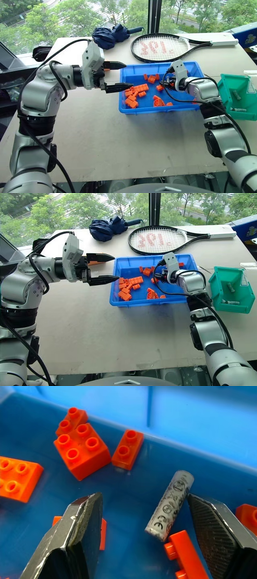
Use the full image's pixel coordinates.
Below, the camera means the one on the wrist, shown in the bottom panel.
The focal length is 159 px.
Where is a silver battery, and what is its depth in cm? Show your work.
Location: (169, 505)
Edge pixels: (154, 535), (187, 471)
Apparent size = √((187 − 154)² + (535 − 471)²) = 72 px
Physical size ≈ 4.7 cm
Depth = focal length × physical size / apparent size = 159 × 4.7 / 72 = 10.4 cm
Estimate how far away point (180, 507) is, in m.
0.103
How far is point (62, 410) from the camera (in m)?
0.157
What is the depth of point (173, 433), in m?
0.125
